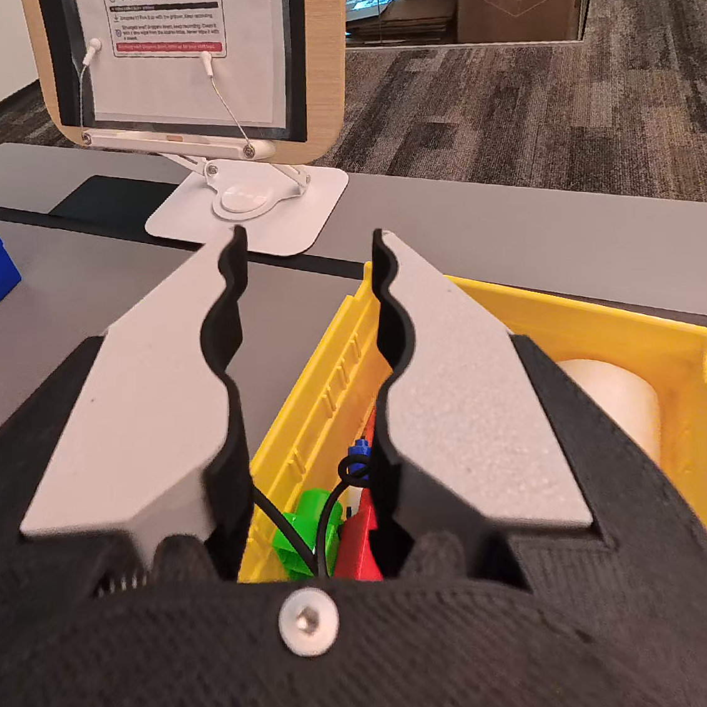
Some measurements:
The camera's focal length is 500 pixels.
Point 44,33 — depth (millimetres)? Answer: 432 millimeters
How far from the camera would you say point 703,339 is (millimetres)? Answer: 298 millimeters
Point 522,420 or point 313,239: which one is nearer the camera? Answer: point 522,420
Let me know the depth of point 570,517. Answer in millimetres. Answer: 70 millimeters
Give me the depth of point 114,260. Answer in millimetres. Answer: 558 millimeters
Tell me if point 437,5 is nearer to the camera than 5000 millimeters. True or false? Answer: true
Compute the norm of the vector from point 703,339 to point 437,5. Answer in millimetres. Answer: 2885 millimeters
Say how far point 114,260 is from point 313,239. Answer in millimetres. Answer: 238 millimeters
